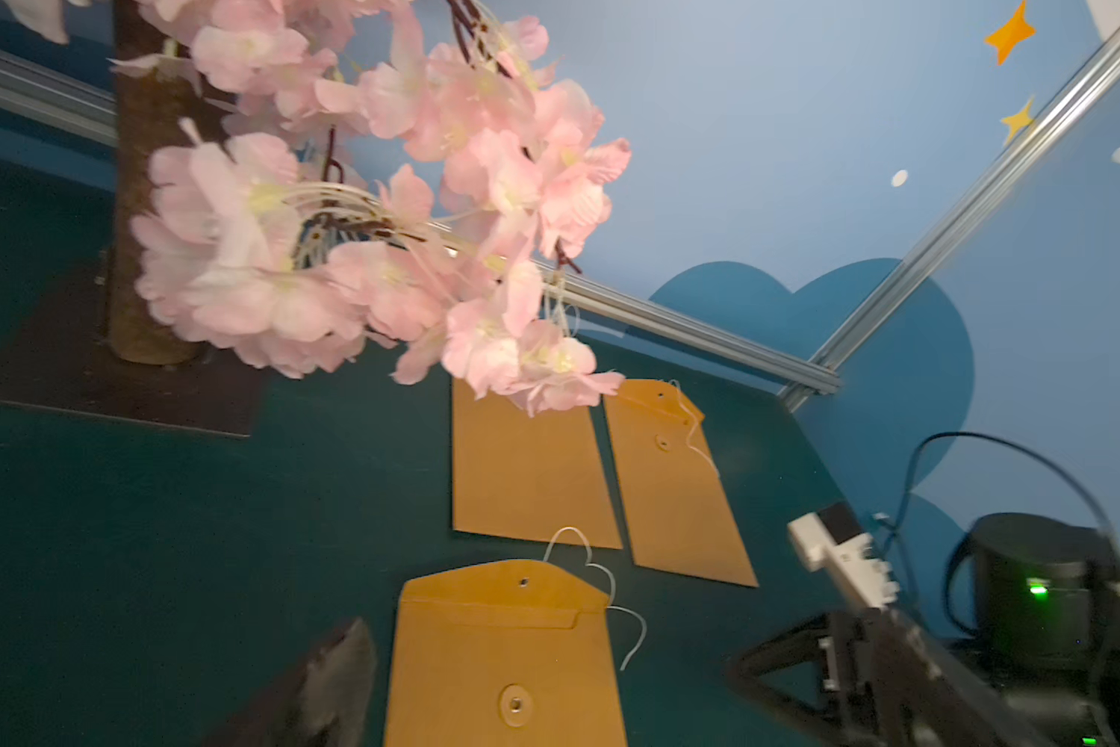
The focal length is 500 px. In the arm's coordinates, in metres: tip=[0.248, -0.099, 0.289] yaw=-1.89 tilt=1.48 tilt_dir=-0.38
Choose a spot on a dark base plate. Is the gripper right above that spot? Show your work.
Dark base plate: pixel (56, 368)
Spot straight below the gripper: below the image
Gap right in the image ~ -0.260 m
Gap up in the image ~ 0.210 m
Image right, in the arm's axes = (cos(yaw), sin(yaw)) = (cos(-1.89), sin(-1.89)) = (-0.314, -0.949)
Image up, in the arm's axes = (-sin(yaw), cos(yaw)) = (0.949, -0.314)
Move = gap right * image right + gap up * image up = -0.260 * (-0.314, -0.949) + 0.210 * (0.949, -0.314) = (0.281, 0.181) m
Target = tip + move = (0.248, -0.099) + (0.281, 0.181) = (0.529, 0.082) m
Distance to move = sqrt(0.281**2 + 0.181**2) = 0.334 m
Lined up (within 0.02 m)? 0.334 >= 0.02, so no
